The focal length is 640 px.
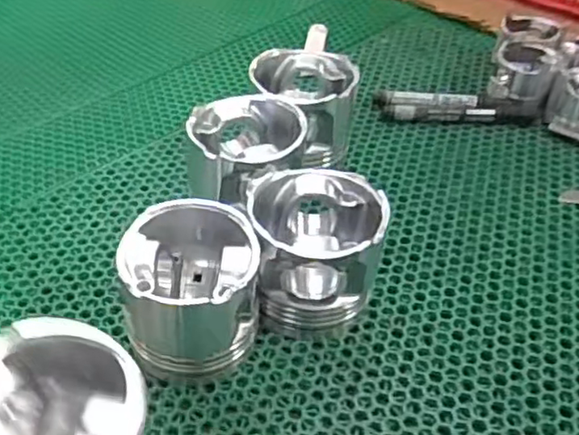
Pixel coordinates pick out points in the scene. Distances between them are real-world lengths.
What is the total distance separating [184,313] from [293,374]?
0.094m

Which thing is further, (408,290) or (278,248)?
(408,290)

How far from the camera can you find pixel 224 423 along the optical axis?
0.410 meters

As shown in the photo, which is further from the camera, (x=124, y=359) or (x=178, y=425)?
(x=178, y=425)

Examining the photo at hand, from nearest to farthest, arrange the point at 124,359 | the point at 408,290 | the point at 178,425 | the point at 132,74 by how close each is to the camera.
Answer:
the point at 124,359, the point at 178,425, the point at 408,290, the point at 132,74

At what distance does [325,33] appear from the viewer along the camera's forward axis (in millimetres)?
801

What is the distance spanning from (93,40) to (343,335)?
1.721 feet

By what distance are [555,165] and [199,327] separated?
39.3cm

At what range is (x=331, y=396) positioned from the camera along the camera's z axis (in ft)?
1.419

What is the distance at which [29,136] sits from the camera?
0.632m

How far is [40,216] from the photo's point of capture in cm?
54.6

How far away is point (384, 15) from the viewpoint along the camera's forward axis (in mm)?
864

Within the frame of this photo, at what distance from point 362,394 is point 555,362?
0.139 m

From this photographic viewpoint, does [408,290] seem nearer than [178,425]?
No

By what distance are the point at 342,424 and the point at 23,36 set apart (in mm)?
635

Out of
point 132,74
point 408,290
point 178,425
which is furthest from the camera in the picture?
point 132,74

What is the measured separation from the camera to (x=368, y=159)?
2.084 ft

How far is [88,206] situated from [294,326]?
22.5 centimetres

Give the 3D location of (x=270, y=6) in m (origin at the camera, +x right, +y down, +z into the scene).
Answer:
(-0.032, -0.270, 0.876)

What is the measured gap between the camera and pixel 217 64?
0.760 meters

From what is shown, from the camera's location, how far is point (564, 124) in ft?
2.234

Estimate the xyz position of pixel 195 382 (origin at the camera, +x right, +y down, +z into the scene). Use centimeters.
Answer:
(-6.7, 11.5, 43.1)

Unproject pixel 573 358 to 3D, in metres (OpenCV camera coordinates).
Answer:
(0.195, 0.101, 0.474)
